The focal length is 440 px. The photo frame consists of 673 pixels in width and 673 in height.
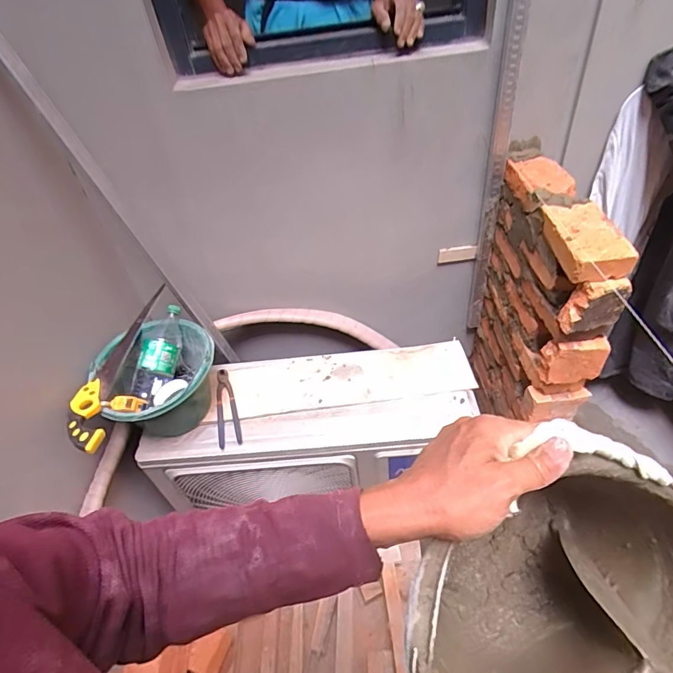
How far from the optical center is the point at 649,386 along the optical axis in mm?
1297

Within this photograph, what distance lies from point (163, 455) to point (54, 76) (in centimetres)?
76.2

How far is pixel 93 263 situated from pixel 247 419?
0.509 metres

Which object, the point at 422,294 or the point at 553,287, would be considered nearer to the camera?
the point at 553,287

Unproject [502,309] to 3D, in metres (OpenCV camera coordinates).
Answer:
(0.424, -0.070, 1.110)

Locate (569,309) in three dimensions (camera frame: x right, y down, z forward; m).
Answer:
(0.426, -0.049, 0.798)

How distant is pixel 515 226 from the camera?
98.9 cm

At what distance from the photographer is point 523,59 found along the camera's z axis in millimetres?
888

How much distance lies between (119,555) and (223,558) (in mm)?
66

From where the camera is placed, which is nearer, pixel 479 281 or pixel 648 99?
pixel 648 99

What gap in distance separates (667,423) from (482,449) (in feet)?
4.633

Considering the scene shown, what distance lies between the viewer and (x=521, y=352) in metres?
1.016

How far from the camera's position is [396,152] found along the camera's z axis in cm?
102.8

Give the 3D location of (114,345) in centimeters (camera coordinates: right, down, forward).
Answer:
(-50.0, 1.9, 98.1)

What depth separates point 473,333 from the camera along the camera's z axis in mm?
1370

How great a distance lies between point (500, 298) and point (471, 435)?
2.989 feet

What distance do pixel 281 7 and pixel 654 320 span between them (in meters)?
1.215

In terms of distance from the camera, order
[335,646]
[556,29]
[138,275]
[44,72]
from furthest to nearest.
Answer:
[335,646] → [138,275] → [556,29] → [44,72]

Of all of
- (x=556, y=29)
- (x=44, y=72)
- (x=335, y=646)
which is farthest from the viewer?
(x=335, y=646)

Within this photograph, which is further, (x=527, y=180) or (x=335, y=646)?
(x=335, y=646)

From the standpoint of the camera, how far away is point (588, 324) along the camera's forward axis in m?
0.791

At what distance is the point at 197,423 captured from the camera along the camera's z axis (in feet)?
3.361

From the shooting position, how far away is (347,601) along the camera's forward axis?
1.137 m
